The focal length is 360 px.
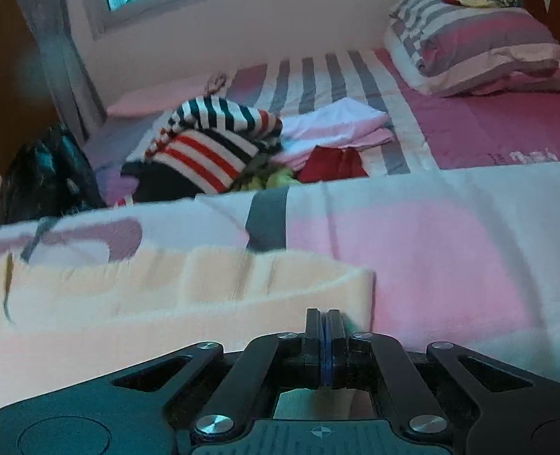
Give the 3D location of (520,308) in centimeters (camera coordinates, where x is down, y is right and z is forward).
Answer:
(3.9, 11.5, 14.5)

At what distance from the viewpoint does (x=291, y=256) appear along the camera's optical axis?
198 millimetres

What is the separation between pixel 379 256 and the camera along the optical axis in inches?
7.46

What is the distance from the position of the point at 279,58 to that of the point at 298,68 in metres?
0.221

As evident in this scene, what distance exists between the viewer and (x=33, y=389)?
0.164 metres

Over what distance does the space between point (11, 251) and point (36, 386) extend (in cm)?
18.3

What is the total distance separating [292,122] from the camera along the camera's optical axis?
2.931 feet

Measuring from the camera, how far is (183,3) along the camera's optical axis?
1.439m

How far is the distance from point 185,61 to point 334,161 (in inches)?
48.91

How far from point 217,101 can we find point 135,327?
676 mm

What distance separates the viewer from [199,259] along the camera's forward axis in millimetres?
213

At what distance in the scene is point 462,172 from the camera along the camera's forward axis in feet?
0.798

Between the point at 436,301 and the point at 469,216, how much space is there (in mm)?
73

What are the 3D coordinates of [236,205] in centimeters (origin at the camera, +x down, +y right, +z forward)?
(-1.6, -3.2, 26.4)

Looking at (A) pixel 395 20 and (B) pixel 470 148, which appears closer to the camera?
(B) pixel 470 148

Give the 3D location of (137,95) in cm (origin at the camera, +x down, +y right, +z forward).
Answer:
(-61.1, -68.1, 154.5)

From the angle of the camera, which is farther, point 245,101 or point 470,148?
point 245,101

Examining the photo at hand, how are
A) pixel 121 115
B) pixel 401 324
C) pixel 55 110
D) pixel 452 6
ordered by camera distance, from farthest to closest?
1. pixel 55 110
2. pixel 121 115
3. pixel 452 6
4. pixel 401 324

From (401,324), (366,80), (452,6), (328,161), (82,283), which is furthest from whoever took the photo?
(366,80)

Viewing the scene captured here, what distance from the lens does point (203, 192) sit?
26.18 inches

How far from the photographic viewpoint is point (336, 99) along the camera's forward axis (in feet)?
3.535

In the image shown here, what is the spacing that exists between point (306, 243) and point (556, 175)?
0.199m
